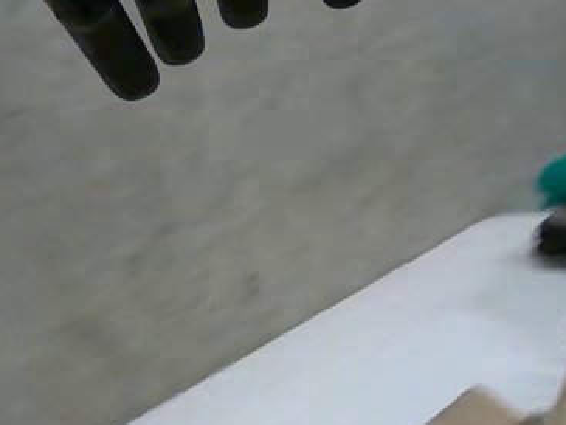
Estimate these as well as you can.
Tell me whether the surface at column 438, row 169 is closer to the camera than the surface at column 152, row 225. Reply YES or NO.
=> NO
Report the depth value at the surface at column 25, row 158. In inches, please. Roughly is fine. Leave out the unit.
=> 23
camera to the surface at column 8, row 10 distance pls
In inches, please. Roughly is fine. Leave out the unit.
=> 23
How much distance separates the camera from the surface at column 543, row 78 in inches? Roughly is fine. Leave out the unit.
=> 41
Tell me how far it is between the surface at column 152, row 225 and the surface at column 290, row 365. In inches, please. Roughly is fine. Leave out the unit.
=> 8
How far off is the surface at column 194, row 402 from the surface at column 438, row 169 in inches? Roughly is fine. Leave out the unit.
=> 19
